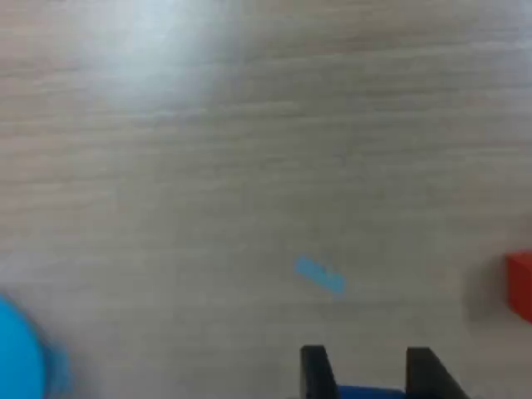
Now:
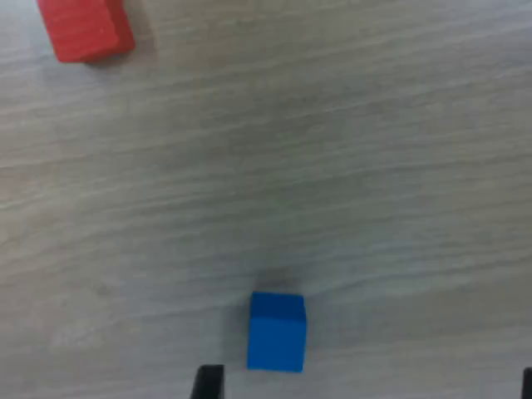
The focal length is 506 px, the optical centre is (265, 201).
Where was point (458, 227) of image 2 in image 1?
out of view
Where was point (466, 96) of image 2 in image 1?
out of view
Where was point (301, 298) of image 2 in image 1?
out of view
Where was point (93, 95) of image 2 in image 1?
[510, 337]
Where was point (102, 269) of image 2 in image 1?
out of view
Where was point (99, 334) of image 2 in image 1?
out of view
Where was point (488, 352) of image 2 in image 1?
out of view
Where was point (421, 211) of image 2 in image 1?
out of view
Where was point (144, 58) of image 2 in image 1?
out of view
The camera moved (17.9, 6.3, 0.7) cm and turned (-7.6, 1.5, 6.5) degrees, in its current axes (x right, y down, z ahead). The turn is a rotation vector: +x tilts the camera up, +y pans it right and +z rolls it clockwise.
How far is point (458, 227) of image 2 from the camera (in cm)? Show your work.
In image 1: out of view, so can't triangulate
Depth ~ 23.9 cm
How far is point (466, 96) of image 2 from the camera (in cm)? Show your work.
In image 1: out of view, so can't triangulate
Depth ~ 22.4 cm
